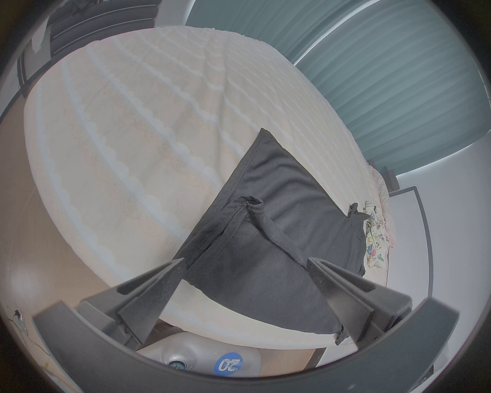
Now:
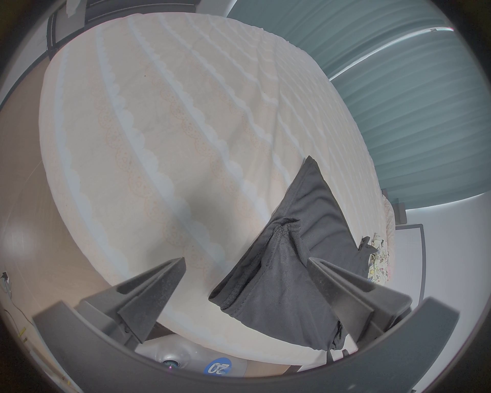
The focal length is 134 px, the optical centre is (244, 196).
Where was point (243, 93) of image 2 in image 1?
[189, 87]
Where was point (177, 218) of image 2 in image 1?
[132, 194]
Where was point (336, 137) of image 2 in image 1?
[299, 112]
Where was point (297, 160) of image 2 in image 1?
[250, 134]
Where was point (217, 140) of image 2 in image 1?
[163, 128]
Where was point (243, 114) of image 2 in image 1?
[188, 104]
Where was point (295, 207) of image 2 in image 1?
[251, 174]
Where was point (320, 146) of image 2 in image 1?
[279, 121]
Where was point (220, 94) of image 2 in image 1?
[166, 93]
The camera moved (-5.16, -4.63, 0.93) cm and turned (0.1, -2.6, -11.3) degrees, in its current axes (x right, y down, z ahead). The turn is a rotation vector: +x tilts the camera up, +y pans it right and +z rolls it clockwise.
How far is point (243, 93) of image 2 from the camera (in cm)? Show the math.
Match in image 1: (189, 87)
Lens distortion: too large to triangulate
Depth: about 19.0 cm
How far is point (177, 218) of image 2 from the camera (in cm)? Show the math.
Match in image 1: (132, 194)
Lens distortion: too large to triangulate
Depth: about 11.7 cm
